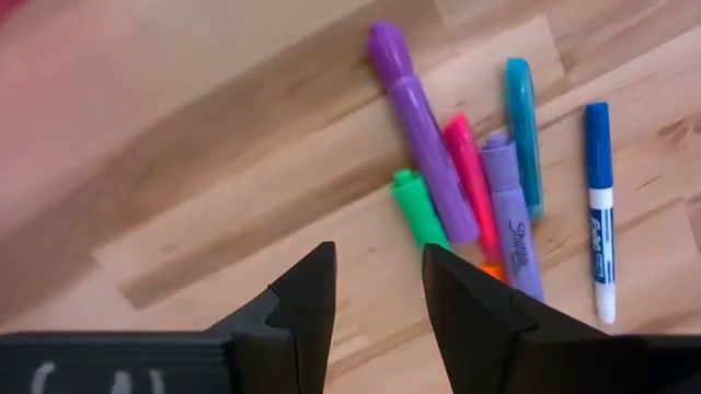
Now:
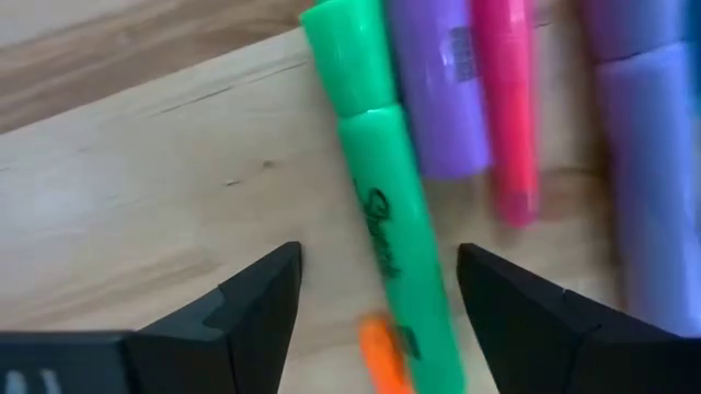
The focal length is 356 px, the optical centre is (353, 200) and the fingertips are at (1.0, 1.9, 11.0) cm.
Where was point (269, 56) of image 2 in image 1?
[368, 203]
